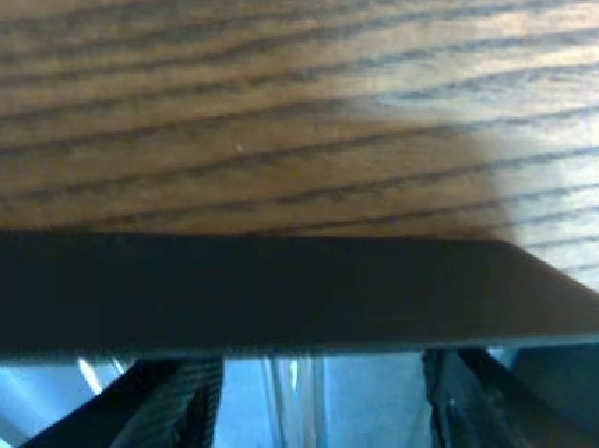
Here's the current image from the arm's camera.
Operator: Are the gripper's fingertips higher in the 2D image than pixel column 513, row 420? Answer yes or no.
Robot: yes
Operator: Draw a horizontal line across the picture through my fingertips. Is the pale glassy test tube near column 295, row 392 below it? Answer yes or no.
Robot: yes
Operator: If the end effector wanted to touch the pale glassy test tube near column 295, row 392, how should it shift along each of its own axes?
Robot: left 0.8 centimetres, down 2.9 centimetres, forward 1.0 centimetres
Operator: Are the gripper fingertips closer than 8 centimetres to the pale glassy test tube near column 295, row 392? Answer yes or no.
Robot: yes
